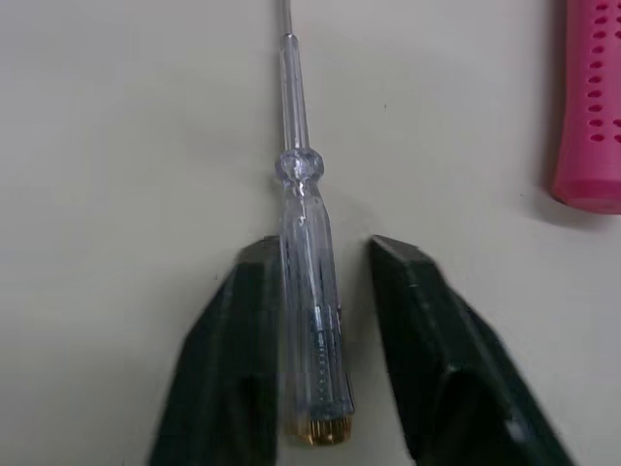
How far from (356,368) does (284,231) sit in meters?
0.040

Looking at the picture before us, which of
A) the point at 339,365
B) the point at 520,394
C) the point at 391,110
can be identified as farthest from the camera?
the point at 391,110

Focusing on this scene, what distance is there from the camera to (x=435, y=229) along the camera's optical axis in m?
0.103

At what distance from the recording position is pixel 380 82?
11.2cm

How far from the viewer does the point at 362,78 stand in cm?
11.2

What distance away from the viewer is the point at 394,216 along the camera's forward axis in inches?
4.08

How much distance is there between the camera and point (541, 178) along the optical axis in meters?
0.105

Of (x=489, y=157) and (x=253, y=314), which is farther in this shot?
(x=489, y=157)

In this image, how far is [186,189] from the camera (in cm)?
10.6

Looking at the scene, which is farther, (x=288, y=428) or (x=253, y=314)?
(x=288, y=428)

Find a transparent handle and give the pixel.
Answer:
[296,164]

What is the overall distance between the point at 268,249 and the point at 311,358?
2.7 centimetres

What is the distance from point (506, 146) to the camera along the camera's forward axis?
4.24 inches

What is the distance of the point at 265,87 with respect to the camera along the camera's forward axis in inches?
4.40

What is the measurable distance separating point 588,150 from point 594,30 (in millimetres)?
37

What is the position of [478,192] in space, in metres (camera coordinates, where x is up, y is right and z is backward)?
(0.011, 0.046, -0.105)

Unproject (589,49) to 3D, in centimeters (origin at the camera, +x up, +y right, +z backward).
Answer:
(5.0, 7.6, -10.2)

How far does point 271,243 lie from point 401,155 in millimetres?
45
